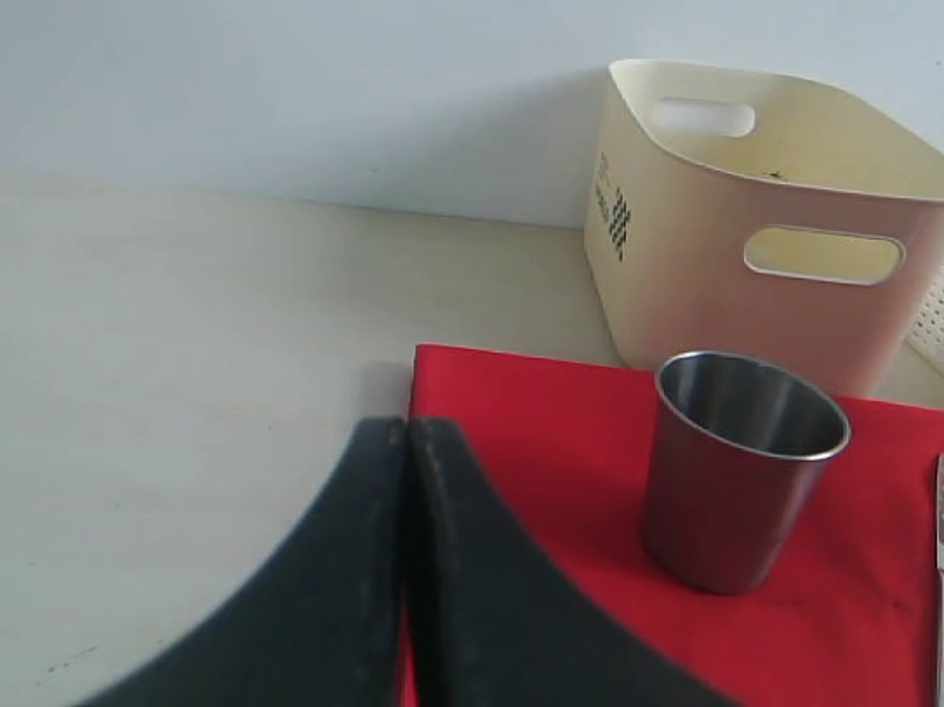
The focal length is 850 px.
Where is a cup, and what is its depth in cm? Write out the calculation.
Location: (720, 525)
Edge pixels: (659, 562), (776, 367)
Size in pixels = sqrt((776 - 659)^2 + (562 - 367)^2) = 227 px
Real size ≈ 9.9 cm
Distance from the camera = focal length * real size / size in pixels = 850 * 9.9 / 227 = 37.1 cm
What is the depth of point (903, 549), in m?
0.393
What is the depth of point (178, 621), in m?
0.338
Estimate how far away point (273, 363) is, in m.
0.492
